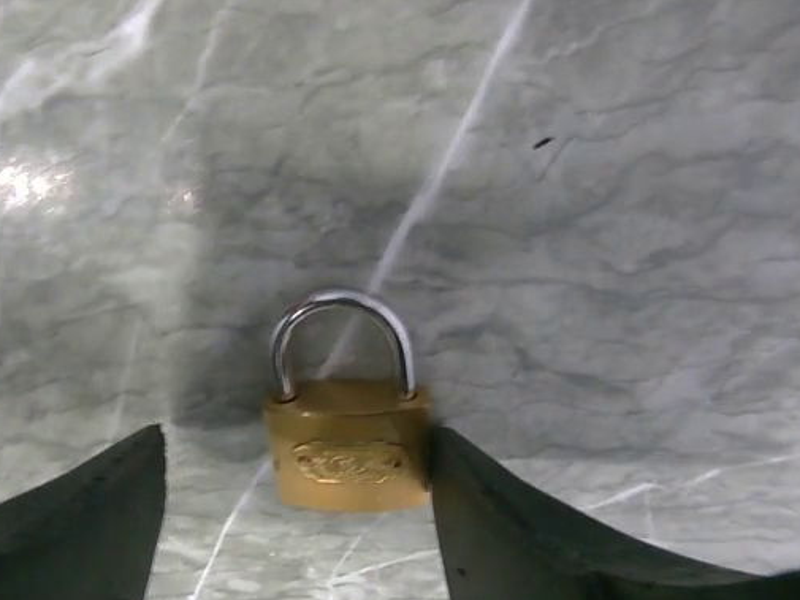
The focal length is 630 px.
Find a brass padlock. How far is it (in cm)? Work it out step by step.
Pixel: (347, 437)
Endpoints: (266, 400), (428, 400)
Size in pixels = 428 − 266 = 162 px
True size ≈ 3.7 cm
Depth = focal length × true size ÷ size in pixels = 630 × 3.7 ÷ 162 = 14.4 cm
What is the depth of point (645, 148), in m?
0.11
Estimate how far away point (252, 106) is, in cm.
11.2
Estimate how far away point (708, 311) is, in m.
0.12
